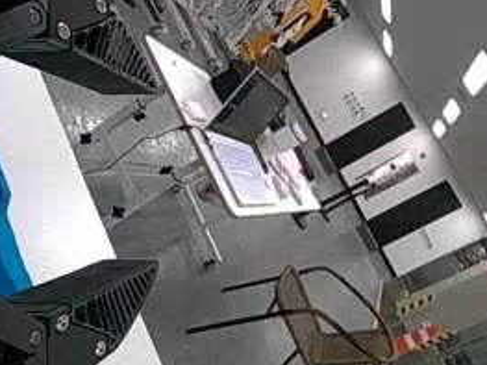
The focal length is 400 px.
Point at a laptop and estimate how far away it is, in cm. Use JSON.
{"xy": [258, 99], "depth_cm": 124.9}
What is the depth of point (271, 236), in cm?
353.8
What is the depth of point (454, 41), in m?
5.15
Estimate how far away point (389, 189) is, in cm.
880.6
